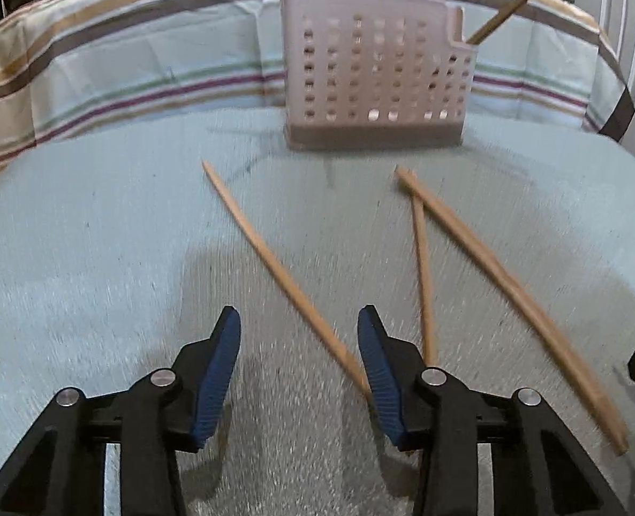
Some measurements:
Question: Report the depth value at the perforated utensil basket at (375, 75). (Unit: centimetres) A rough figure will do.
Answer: 24

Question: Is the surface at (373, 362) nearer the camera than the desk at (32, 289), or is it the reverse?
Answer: surface at (373, 362)

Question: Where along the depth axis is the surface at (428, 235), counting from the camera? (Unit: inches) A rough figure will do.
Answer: 8

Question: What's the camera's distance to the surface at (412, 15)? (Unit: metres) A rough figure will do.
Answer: 0.21

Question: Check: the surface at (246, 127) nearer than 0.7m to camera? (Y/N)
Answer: Y

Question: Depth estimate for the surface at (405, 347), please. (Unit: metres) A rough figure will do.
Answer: 0.10

